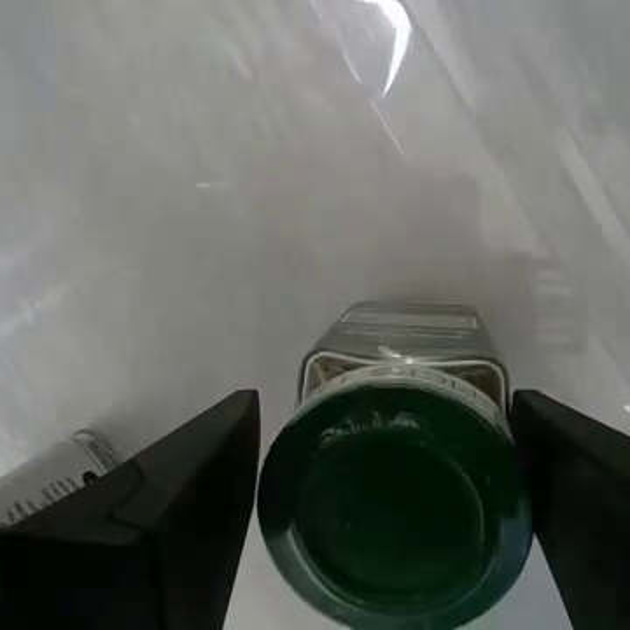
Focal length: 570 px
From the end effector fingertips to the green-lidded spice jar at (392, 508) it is 2.4 cm.
